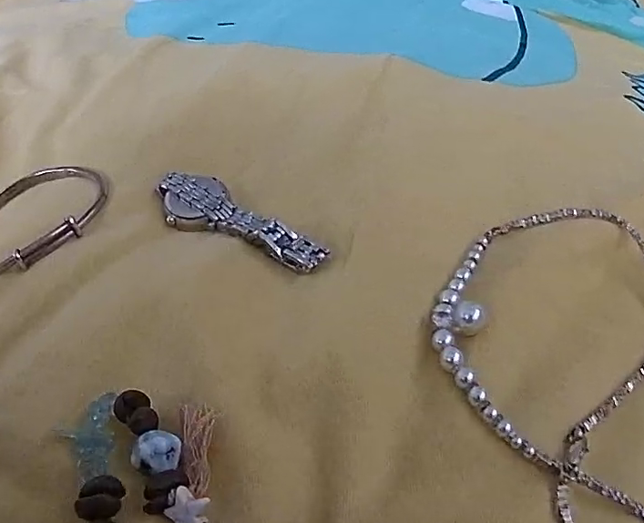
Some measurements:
Compared with the spot at pixel (168, 122), is the spot at pixel (137, 437) farther from the camera? Return a boolean.

False

what is distance of the spot at pixel (521, 231) to the camera
Answer in a sentence.

Relative to the camera, the spot at pixel (521, 231) sits at a depth of 17.3cm.

Depth-wise, the spot at pixel (25, 357) or the spot at pixel (582, 467): which comes first? Answer in a sentence.

Of the two, the spot at pixel (25, 357) and the spot at pixel (582, 467), the one nearest the camera is the spot at pixel (582, 467).

Estimate the true distance between the spot at pixel (582, 467) and the spot at pixel (25, 357). Answer in a sentence.

The distance from the spot at pixel (582, 467) to the spot at pixel (25, 357) is 14.4cm.

I'm wondering how far the spot at pixel (339, 414) is from the spot at pixel (137, 437). Answer in a sentence.

Measured in 3D, the distance from the spot at pixel (137, 437) to the spot at pixel (339, 414) is 4.6cm.

What's the z-distance of the spot at pixel (339, 414) from the camera? Answer in a sentence.

In this image, the depth of the spot at pixel (339, 414) is roughly 12.2cm.

Give me the depth of the spot at pixel (636, 409). Answer in a sentence.

The spot at pixel (636, 409) has a depth from the camera of 12.5cm.

